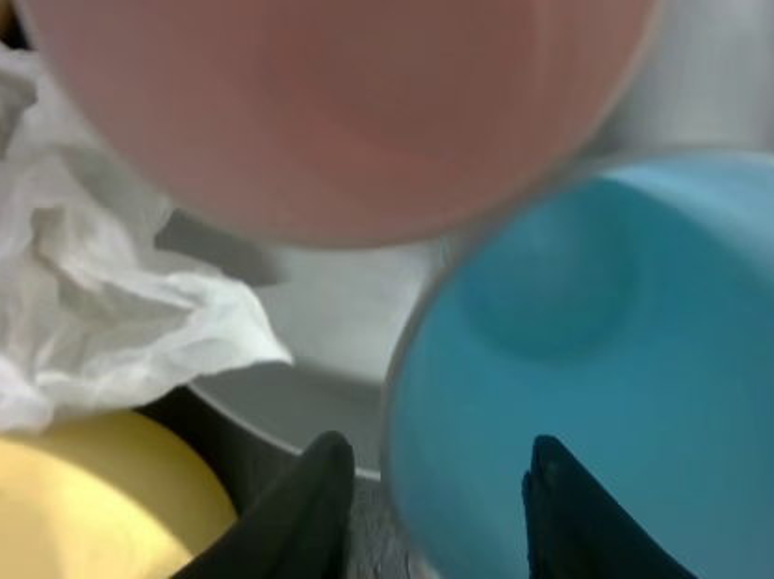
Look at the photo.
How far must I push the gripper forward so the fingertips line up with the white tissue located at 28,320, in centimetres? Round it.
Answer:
3 cm
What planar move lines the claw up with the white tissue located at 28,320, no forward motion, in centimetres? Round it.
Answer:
left: 8 cm and up: 1 cm
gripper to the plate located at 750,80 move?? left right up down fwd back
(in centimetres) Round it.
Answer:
right: 8 cm, up: 5 cm and forward: 8 cm
